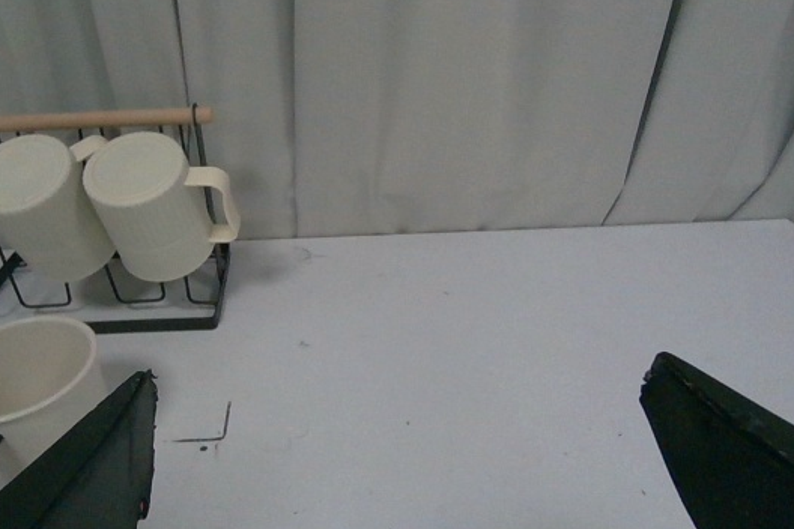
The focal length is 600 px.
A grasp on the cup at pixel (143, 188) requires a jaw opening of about 9.3 cm.
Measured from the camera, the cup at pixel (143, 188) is 42.2 cm away.
